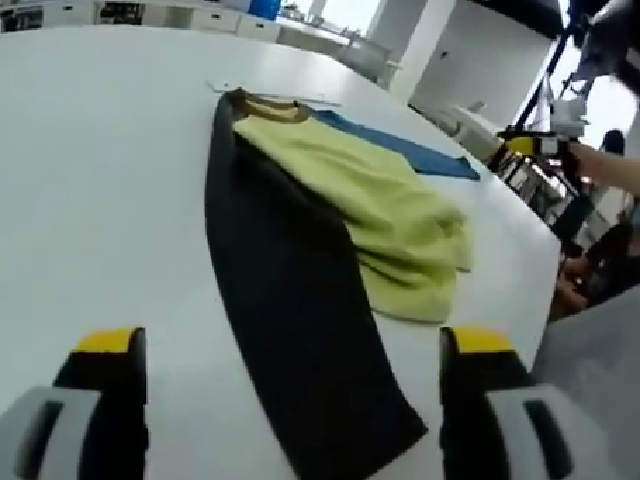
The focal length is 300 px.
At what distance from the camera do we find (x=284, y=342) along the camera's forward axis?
0.594ft

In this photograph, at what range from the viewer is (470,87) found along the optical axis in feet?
13.306

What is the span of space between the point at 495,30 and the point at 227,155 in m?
5.473

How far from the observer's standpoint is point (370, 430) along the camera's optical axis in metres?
0.157

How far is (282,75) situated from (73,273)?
0.639m

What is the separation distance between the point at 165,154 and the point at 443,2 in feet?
16.185

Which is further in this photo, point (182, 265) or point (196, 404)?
point (182, 265)

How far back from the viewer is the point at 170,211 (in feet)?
0.705

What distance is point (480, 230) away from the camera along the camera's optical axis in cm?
43.6

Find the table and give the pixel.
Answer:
(0, 158)

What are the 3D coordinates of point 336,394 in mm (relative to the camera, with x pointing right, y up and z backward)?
(12, -97, -169)

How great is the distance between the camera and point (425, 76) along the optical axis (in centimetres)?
451.1

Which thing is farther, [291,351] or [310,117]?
[310,117]

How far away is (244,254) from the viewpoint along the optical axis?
215 millimetres

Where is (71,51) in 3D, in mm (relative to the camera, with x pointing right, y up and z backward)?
(-509, 377, -350)

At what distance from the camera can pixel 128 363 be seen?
7.5cm

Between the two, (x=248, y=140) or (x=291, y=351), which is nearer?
(x=291, y=351)

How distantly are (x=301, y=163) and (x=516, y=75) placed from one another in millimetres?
5115
